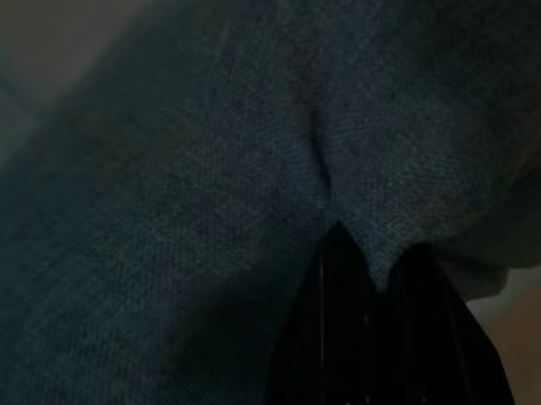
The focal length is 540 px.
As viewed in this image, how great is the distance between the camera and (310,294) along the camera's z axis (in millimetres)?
82

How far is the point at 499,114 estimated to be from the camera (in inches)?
3.35

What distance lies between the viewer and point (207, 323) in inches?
3.98

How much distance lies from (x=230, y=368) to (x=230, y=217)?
2.7cm

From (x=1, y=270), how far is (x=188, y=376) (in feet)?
0.152

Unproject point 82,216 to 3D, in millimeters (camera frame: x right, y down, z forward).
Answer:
(-37, 3, 111)

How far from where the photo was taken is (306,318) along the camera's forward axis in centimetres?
8.0

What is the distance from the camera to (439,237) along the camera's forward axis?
0.086 m

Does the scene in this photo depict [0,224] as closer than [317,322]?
No

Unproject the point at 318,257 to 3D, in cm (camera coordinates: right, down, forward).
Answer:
(0.8, 0.9, 8.6)

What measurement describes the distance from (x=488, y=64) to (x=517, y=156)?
0.65 inches

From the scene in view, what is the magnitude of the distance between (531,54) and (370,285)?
0.048 m

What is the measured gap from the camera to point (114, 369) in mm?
100

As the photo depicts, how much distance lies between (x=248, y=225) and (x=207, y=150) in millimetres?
17

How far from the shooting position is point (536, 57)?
3.43 inches

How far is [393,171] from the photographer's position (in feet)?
0.286

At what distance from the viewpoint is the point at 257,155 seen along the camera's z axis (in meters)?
0.103

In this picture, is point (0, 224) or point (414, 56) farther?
point (0, 224)

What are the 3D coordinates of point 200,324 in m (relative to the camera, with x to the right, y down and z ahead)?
(-0.012, 0.022, 0.101)

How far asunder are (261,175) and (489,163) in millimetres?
42

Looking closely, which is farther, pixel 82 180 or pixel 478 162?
pixel 82 180
